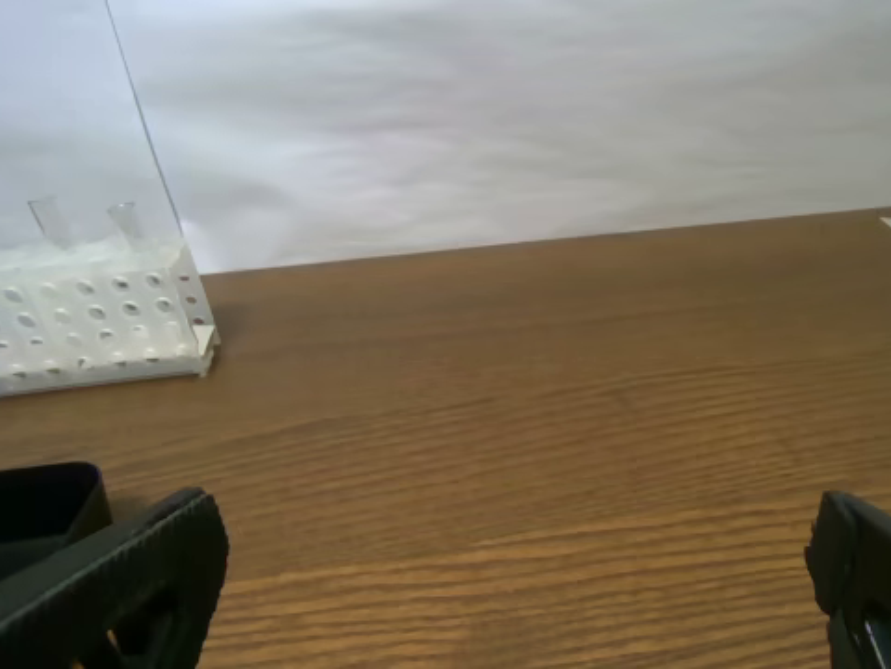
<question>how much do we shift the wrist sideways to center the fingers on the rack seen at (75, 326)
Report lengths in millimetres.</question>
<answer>325 millimetres left</answer>
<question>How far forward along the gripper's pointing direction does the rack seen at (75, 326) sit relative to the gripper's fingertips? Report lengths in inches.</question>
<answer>10 inches</answer>
